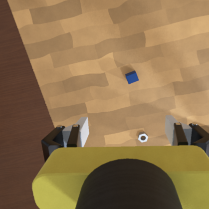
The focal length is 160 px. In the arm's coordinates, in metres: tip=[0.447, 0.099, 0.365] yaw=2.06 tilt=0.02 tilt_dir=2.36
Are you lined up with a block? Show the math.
Block: at (131, 77)
Going straight down, the gripper lands at: (123, 77)
Error right in the image ≈ 0.020 m
Error up in the image ≈ 0.005 m
Image right, in the arm's axes = (cos(yaw), sin(yaw)) = (cos(2.06), sin(2.06)) = (-0.470, 0.883)
Image up, in the arm's axes = (-sin(yaw), cos(yaw)) = (-0.883, -0.470)
Move = error right × image right + error up × image up = 0.020 × (-0.470, 0.883) + 0.005 × (-0.883, -0.470) = (-0.014, 0.015) m
Target = tip + move = (0.447, 0.099) + (-0.014, 0.015) = (0.433, 0.114) m
Distance to move = √((-0.014)² + 0.015²) = 0.021 m
Lined up (within 0.02 m)? 0.021 ≥ 0.02, so no
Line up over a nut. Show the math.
Nut: at (142, 134)
Going straight down, the gripper lands at: (123, 77)
Error right in the image ≈ 0.049 m
Error up in the image ≈ -0.167 m
Image right, in the arm's axes = (cos(yaw), sin(yaw)) = (cos(2.06), sin(2.06)) = (-0.470, 0.883)
Image up, in the arm's axes = (-sin(yaw), cos(yaw)) = (-0.883, -0.470)
Move = error right × image right + error up × image up = 0.049 × (-0.470, 0.883) + (-0.167) × (-0.883, -0.470) = (0.124, 0.122) m
Target = tip + move = (0.447, 0.099) + (0.124, 0.122) = (0.571, 0.221) m
Distance to move = √(0.124² + 0.122²) = 0.174 m
Lined up before moving (within 0.02 m)? 0.174 ≥ 0.02, so no
